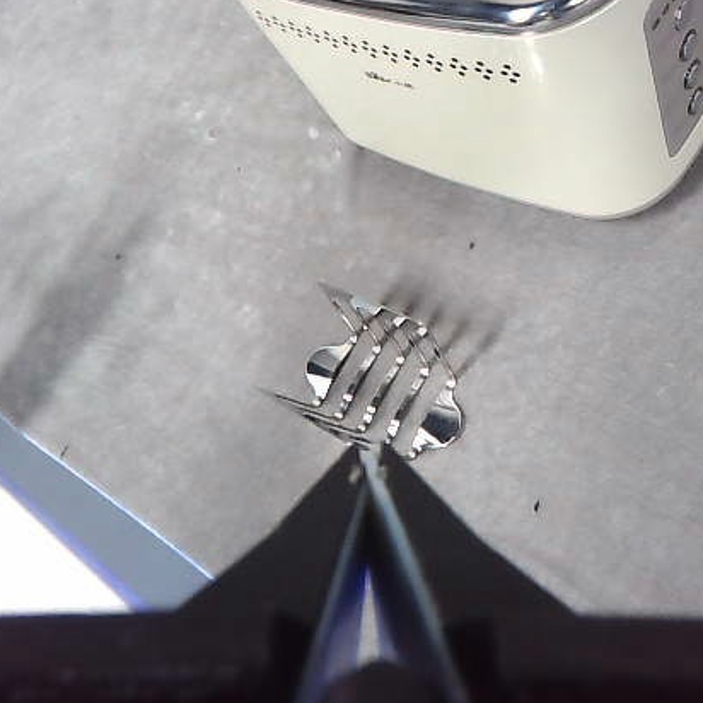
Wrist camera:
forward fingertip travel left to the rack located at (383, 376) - 12.5 in
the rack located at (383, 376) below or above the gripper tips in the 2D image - above
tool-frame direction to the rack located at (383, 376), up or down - down
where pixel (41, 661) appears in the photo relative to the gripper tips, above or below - below
